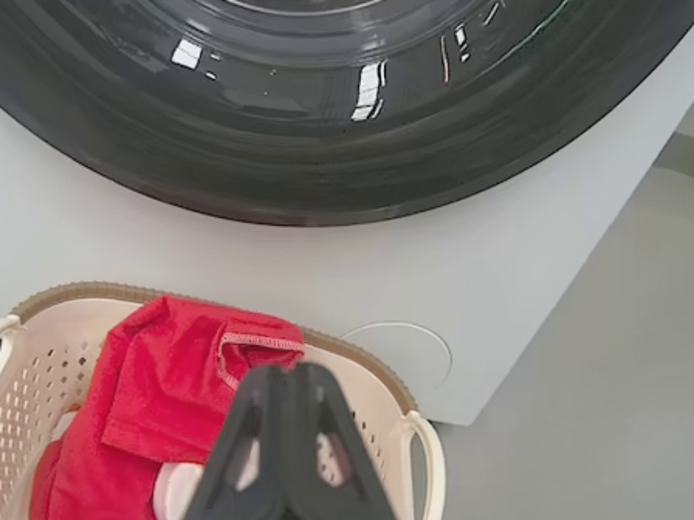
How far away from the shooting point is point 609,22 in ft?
1.57

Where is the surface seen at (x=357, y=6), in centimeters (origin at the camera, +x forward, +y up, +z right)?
(50.2, 16.5, 0.7)

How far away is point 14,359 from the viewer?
461 millimetres

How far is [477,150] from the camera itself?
50.3 cm

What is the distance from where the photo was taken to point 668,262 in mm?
1296

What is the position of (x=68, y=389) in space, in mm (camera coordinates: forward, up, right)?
(523, -93, -198)

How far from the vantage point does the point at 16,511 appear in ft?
1.57

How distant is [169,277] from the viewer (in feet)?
1.92

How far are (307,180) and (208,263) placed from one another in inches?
4.90

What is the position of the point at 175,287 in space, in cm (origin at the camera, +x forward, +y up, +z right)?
(58.7, -2.2, -13.4)

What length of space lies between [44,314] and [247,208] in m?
0.15

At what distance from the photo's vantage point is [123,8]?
0.45 meters

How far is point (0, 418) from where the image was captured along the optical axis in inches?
17.58

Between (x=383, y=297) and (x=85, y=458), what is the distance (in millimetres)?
258

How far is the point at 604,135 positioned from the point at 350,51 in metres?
0.18

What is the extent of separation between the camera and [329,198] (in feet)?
1.70
